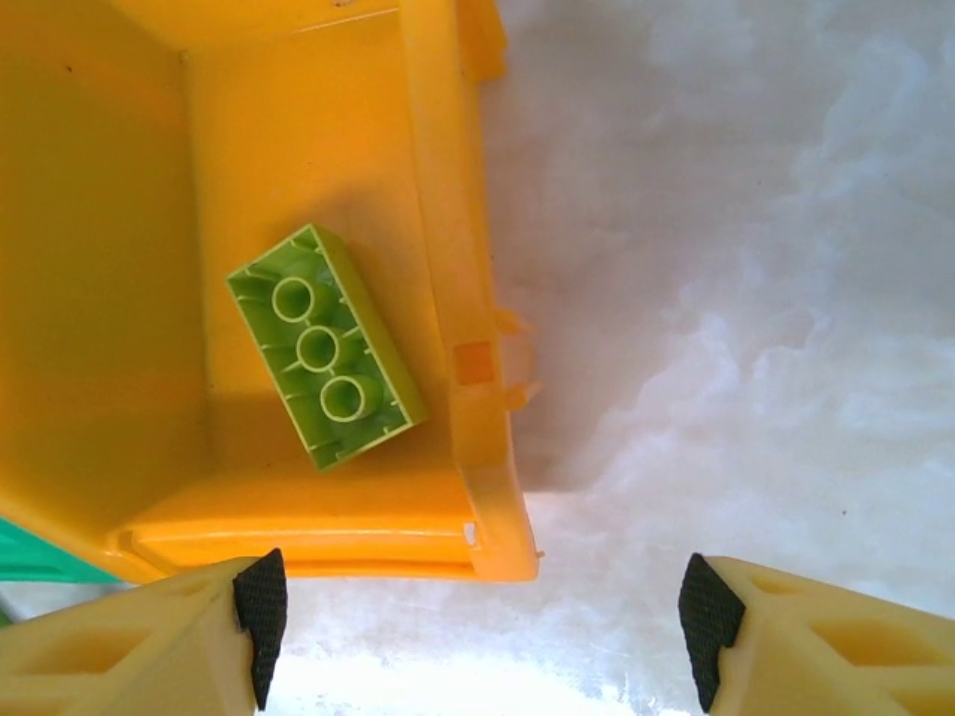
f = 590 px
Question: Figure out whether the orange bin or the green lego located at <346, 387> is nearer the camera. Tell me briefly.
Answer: the green lego

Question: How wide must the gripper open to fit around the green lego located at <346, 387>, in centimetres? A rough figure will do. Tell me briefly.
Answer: Around 3cm across.

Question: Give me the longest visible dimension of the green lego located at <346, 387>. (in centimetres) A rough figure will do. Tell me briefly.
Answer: I make the green lego located at <346, 387> about 6cm.

